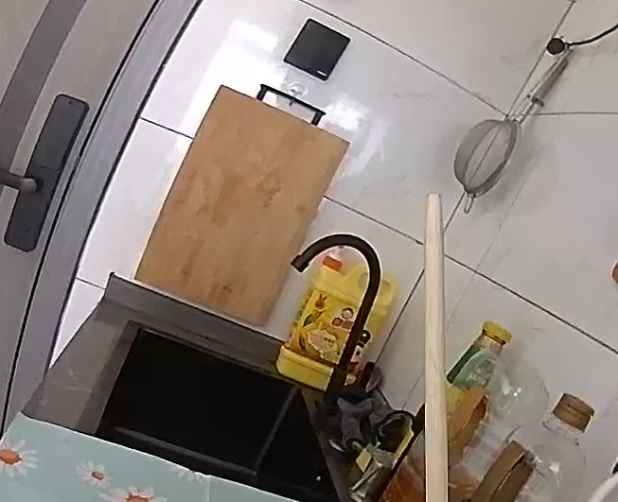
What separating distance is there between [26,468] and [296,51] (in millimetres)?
777

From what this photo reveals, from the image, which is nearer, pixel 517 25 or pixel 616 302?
pixel 616 302

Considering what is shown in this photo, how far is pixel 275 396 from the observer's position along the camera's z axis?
3.268ft

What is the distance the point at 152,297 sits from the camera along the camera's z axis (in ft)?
3.303

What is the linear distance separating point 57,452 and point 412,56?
2.786ft

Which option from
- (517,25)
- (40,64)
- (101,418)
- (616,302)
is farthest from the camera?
(517,25)

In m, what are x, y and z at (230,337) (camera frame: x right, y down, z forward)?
(-0.141, 0.148, 1.034)

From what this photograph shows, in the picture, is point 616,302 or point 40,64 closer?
point 616,302

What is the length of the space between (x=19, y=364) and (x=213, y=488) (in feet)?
2.165

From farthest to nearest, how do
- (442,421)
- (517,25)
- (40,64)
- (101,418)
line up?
(517,25) → (40,64) → (101,418) → (442,421)

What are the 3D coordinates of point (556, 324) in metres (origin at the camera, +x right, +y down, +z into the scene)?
(0.291, 0.081, 0.643)

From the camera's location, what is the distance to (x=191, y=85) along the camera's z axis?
0.984 m

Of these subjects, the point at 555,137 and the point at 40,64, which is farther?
the point at 40,64

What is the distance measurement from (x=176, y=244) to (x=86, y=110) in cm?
30.2

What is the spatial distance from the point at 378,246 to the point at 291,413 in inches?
13.45

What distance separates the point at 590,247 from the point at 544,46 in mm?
572

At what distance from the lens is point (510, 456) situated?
44.8cm

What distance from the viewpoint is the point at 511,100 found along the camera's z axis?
1049 millimetres

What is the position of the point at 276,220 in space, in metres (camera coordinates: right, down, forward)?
(-0.057, -0.054, 1.024)

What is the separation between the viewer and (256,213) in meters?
1.014

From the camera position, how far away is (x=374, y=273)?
0.910 m

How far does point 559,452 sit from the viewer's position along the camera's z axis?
45.1 cm

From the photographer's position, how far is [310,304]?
1.020 meters
